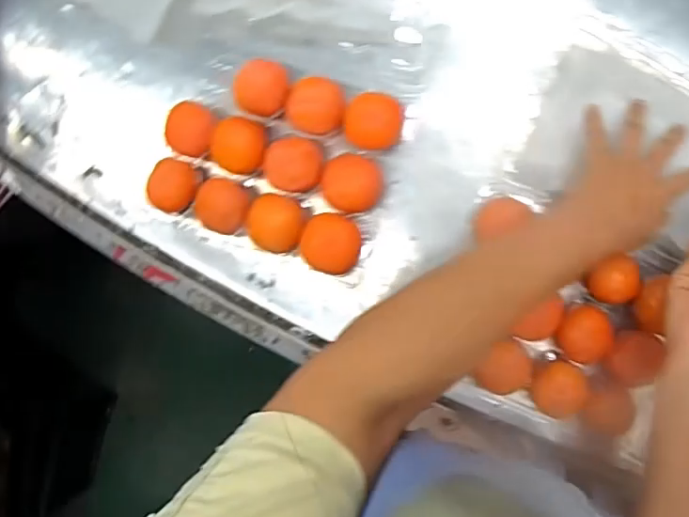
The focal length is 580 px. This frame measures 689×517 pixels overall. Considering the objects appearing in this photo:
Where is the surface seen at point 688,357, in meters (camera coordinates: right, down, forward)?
(0.237, 0.073, 0.351)

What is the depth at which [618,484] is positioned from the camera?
0.427m

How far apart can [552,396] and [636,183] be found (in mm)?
196

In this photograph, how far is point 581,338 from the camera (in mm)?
452

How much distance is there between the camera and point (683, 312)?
0.368m

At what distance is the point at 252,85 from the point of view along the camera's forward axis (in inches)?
19.28

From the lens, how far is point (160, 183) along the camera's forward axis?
0.501 meters

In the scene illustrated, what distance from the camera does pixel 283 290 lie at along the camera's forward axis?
1.695ft

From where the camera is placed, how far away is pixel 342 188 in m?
0.484

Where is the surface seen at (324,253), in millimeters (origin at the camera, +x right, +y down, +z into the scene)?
(-16, -4, 480)

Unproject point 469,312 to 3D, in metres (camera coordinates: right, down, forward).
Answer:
(0.070, 0.030, 0.320)

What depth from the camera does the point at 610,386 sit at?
18.54 inches

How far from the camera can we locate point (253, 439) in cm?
26.4
